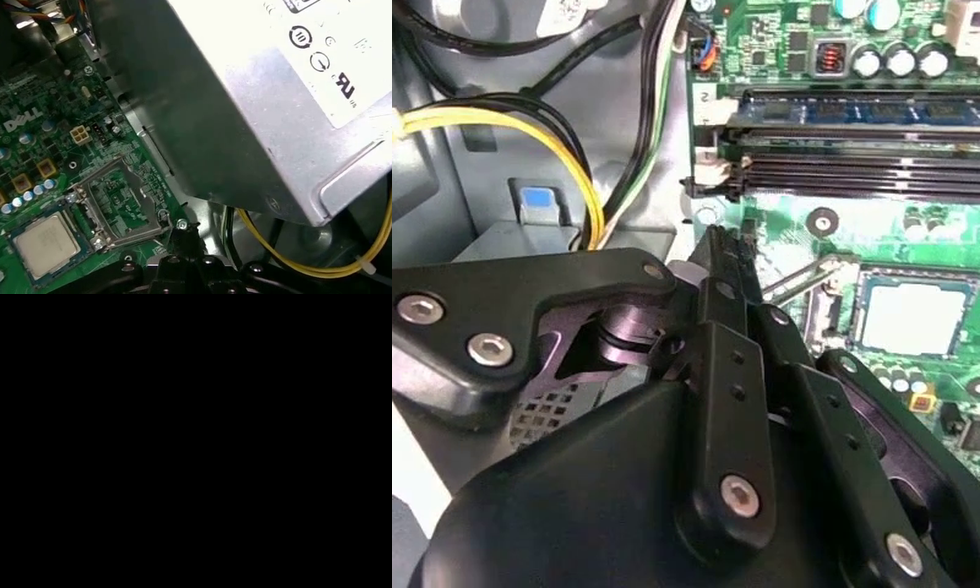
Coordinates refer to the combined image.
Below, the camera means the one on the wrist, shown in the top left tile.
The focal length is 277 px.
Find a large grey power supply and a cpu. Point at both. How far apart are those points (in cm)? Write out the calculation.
Large grey power supply: at (260, 64), depth ≈ 7.0 cm
Cpu: at (46, 241), depth ≈ 17.8 cm
Offset across the image ≈ 13.6 cm
Depth offset = 17.8 - 7.0 = 10.8 cm
Straight-line distance = √(offset across the image² + depth offset²) = √(13.6² + 10.8²) = 17.4 cm
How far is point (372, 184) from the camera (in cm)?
6.8
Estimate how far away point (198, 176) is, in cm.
14.4
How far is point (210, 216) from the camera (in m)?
0.209
